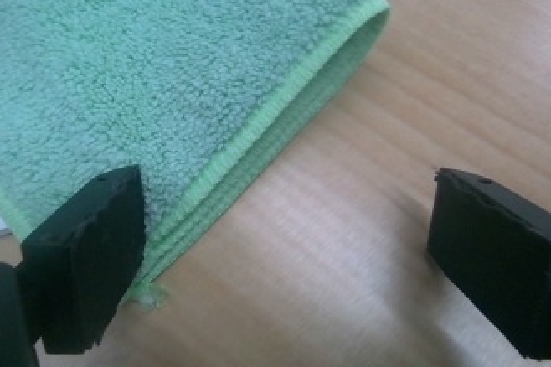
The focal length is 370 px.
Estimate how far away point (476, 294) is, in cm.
7.4
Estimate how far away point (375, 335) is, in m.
0.09
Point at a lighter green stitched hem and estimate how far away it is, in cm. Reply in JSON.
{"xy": [277, 119], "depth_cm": 9.8}
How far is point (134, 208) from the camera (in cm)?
8.3
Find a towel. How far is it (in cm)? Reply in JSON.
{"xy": [101, 67], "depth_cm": 10.5}
